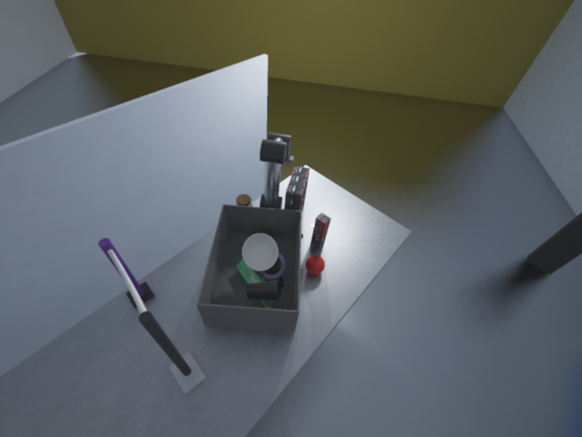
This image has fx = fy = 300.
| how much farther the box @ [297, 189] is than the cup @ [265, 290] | 17.9 centimeters |
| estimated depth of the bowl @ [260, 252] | 106.4 centimeters |
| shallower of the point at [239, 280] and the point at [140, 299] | the point at [140, 299] |
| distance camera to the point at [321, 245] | 121.3 centimeters |
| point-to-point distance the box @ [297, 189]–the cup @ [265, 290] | 40.0 centimeters |
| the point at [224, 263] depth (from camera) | 114.5 centimeters |
